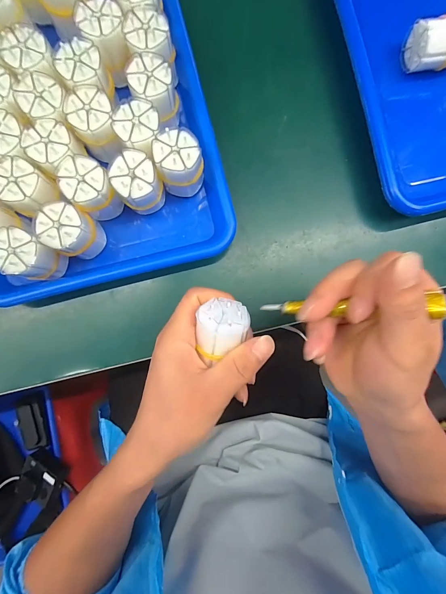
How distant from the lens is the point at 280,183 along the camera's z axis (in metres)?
0.304

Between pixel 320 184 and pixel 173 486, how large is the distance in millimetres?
407

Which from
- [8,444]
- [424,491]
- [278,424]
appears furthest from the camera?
[8,444]

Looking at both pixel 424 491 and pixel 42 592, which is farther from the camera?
pixel 424 491

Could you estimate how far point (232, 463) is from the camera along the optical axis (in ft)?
1.216

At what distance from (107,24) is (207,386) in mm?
301

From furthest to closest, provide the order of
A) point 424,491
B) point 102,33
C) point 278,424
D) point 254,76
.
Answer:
point 278,424 > point 254,76 > point 424,491 > point 102,33

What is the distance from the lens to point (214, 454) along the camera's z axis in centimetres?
38.4

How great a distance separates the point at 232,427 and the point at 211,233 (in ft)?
0.838

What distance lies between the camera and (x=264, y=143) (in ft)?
1.006

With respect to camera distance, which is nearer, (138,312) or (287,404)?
(138,312)

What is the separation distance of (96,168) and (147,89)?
7.8 centimetres

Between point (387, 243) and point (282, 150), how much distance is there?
14.6 centimetres

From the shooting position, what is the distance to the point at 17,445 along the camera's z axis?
0.597m

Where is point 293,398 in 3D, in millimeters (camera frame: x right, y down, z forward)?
(97, 139, 403)

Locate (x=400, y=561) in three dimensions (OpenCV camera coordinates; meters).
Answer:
(0.138, 0.206, 0.229)

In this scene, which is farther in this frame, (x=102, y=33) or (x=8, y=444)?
(x=8, y=444)

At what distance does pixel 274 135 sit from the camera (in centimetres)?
30.7

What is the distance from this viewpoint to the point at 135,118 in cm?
24.1

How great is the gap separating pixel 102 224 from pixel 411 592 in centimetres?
38.7

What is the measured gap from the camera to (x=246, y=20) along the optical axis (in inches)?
12.42

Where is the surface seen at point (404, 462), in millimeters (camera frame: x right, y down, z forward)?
(159, 146, 260)

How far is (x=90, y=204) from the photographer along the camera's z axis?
0.246 meters
